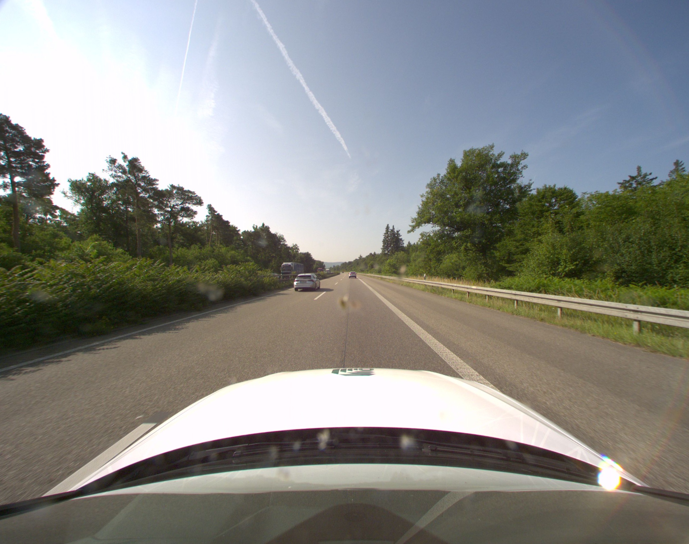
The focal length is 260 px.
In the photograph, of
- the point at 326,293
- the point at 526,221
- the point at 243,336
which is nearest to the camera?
the point at 243,336

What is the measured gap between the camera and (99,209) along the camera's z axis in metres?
50.2

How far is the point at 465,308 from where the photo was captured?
10.5m

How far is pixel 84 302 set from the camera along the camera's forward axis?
21.5ft

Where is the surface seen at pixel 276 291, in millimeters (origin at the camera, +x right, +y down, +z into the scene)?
(-6330, 1777, 22445)

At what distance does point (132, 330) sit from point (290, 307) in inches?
219

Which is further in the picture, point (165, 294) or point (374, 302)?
point (374, 302)

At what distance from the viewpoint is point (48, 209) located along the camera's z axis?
198 ft

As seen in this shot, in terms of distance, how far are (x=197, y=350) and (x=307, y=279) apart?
14.2 m

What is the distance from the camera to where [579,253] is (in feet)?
39.5

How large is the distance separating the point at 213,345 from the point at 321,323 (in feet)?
10.00

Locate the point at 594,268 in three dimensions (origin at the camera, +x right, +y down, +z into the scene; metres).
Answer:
(11.43, -0.07, 12.02)

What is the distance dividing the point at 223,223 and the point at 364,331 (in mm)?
75615

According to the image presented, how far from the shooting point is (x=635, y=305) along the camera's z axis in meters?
6.16

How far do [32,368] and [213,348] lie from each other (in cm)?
269

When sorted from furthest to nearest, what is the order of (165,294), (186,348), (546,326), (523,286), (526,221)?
1. (526,221)
2. (523,286)
3. (165,294)
4. (546,326)
5. (186,348)

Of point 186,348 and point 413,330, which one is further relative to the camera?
point 413,330

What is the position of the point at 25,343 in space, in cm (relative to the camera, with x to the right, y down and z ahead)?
(-655, 145, 521)

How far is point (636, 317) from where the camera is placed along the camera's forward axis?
547 cm

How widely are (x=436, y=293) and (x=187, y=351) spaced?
14.4 meters

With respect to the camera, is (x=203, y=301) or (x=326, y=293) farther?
(x=326, y=293)

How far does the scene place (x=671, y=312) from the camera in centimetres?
487

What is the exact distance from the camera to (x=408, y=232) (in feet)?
122
